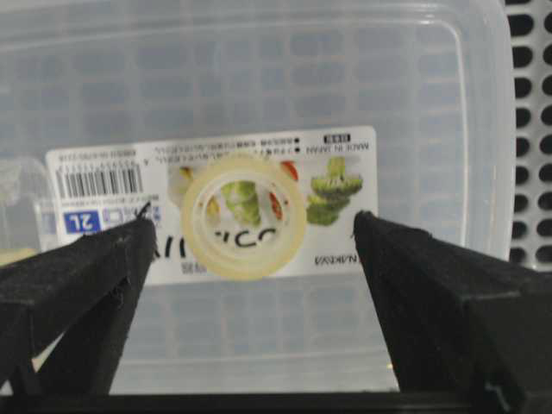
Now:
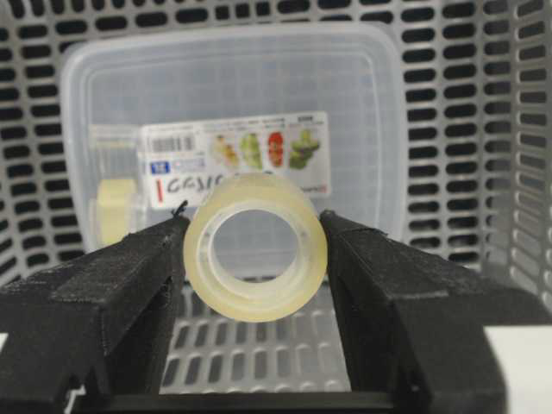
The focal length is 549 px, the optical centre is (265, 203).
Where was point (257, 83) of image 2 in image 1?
[251, 74]
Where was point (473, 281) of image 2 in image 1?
on the gripper
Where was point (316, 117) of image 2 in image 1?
[357, 136]
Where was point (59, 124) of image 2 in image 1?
out of view
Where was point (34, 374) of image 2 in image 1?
on the gripper
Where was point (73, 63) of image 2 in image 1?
out of view
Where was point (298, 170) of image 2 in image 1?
[323, 227]
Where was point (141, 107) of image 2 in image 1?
[45, 117]
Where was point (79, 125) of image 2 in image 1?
out of view
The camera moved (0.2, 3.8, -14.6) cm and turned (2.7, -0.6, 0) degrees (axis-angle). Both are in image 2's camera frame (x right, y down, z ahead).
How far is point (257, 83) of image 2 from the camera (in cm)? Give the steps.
Match in image 1: (251, 74)
Lens distortion: small
Without the rotation = (251, 74) rotated by (-2.7, 0.6, 0) degrees = (257, 101)
Parallax in y = 101 − 83 = 18 px
Pixels from centre = 101 − 203 = -102 px
Depth = (focal length × move down − pixels from centre × move ahead) ÷ parallax = (549 × 3.8 − (-102) × (-14.6)) ÷ 18 = (2086.2 − 1489.2) ÷ 18 = 597 ÷ 18 = 33.2 cm
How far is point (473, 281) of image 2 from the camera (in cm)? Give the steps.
Match in image 1: it moves with the camera, so can't triangulate
Estimated depth ≈ 10.1 cm
